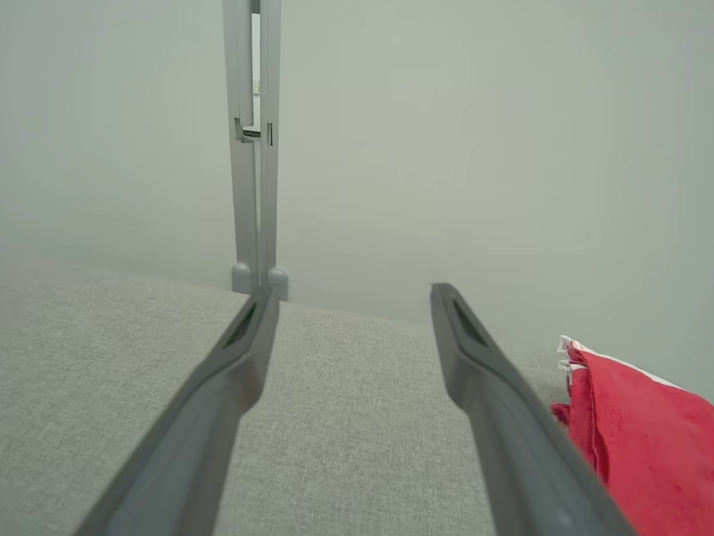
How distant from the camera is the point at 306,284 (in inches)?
28.69

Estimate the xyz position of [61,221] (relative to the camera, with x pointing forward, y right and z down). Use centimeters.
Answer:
(73.4, -60.1, -9.5)

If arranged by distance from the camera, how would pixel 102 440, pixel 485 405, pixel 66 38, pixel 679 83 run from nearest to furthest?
pixel 485 405
pixel 102 440
pixel 679 83
pixel 66 38

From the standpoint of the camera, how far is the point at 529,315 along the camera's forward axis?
0.696m

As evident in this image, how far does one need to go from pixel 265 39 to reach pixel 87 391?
1.684 feet

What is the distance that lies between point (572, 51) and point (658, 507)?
0.525m

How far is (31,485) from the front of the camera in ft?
0.666

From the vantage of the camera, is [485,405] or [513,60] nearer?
[485,405]

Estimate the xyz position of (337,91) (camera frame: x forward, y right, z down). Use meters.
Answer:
(0.563, -0.029, -0.263)

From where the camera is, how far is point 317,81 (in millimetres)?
559

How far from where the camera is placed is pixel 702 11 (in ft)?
1.530

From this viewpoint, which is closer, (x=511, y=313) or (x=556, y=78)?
(x=556, y=78)

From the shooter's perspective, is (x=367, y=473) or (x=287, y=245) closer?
(x=367, y=473)

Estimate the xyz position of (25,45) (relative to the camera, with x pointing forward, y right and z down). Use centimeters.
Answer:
(58.2, -55.1, -37.1)

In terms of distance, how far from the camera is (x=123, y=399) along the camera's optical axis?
26.2cm

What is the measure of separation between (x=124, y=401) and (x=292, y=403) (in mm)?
119

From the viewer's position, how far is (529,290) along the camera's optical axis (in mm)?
674

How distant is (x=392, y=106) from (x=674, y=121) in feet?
1.280

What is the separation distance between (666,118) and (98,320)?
0.738m

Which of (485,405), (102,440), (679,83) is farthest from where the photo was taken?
(679,83)

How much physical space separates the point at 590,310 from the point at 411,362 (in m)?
0.484

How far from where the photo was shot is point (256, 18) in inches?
21.19

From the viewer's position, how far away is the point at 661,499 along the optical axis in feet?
0.711
